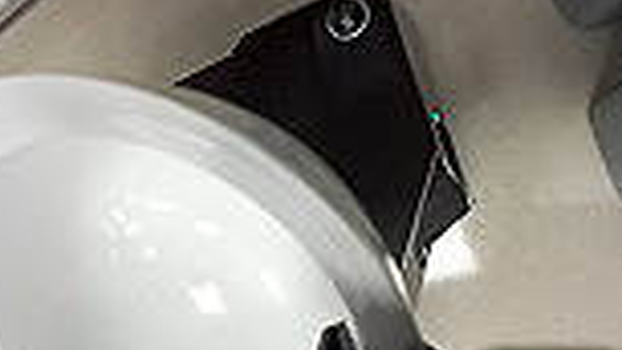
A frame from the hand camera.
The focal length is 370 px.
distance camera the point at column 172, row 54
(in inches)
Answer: From the viewpoint of this photo, the point at column 172, row 54 is 36.3 inches away.
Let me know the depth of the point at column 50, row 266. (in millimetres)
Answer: From the viewpoint of this photo, the point at column 50, row 266 is 171 millimetres away.
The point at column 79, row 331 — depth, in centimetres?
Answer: The distance between the lens and the point at column 79, row 331 is 17.2 centimetres.
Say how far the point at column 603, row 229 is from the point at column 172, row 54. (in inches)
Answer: As the crow flies, the point at column 603, row 229 to the point at column 172, row 54 is 38.4 inches.
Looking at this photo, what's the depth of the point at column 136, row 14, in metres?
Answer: Relative to the camera, the point at column 136, row 14 sits at a depth of 0.966 metres.
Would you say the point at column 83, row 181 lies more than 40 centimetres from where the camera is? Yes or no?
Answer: no
